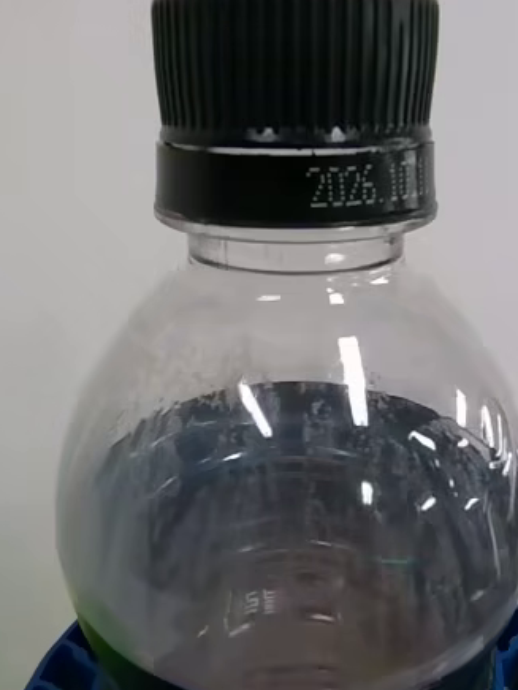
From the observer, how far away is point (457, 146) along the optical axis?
0.298 metres

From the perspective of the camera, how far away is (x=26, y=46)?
22.2cm

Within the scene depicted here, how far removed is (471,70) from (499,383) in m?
0.155

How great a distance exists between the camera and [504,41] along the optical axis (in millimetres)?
296

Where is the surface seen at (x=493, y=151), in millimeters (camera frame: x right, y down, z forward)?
(115, -95, 306)

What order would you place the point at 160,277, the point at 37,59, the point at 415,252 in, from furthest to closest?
1. the point at 415,252
2. the point at 160,277
3. the point at 37,59

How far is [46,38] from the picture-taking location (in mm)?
224

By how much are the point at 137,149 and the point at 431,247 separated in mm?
146

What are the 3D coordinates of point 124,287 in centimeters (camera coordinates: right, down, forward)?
(-5.2, -2.2, 24.9)

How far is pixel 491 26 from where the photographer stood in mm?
292

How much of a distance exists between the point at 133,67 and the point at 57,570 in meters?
0.202

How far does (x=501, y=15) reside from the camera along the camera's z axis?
0.293 m

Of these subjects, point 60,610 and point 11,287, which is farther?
point 60,610

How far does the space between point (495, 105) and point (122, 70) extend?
0.176 meters

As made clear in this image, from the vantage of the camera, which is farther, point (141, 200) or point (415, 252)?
point (415, 252)

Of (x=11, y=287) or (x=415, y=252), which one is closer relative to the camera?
(x=11, y=287)

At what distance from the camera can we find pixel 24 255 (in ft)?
0.764

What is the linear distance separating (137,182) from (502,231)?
0.615 ft

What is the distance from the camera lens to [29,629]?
10.42 inches

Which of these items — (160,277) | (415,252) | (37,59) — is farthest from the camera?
(415,252)

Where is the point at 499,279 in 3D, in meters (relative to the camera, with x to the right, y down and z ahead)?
(0.128, -0.035, 0.325)

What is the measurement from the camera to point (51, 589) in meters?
0.265

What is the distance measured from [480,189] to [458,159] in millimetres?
20
